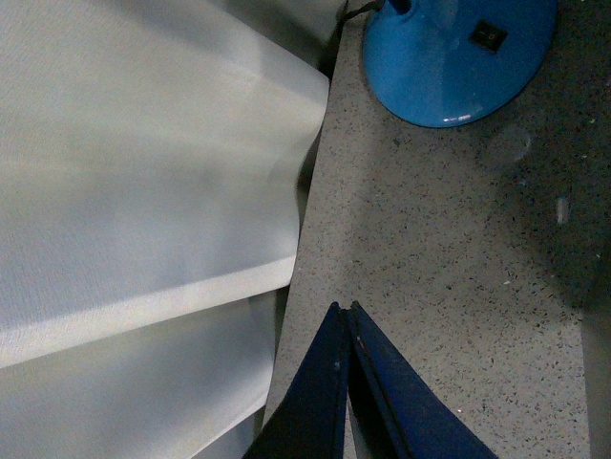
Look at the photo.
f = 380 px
If you measured straight from the spot at pixel (359, 207) to the spot at pixel (166, 362) with a ruler, what would you get? Use metres.
Answer:
0.210 meters
Tell which is farther away: the spot at pixel (537, 205) or the spot at pixel (166, 362).
Answer:
the spot at pixel (166, 362)
How far from the camera would you say the spot at pixel (503, 273) is? Use metres.
Answer:
0.281 meters
Which one is deeper in the image, the spot at pixel (398, 113) or the spot at pixel (375, 350)?
Answer:
the spot at pixel (398, 113)
Identify whichever of the spot at pixel (329, 425) and the spot at pixel (359, 207) lies farther from the camera.
Answer:
the spot at pixel (359, 207)
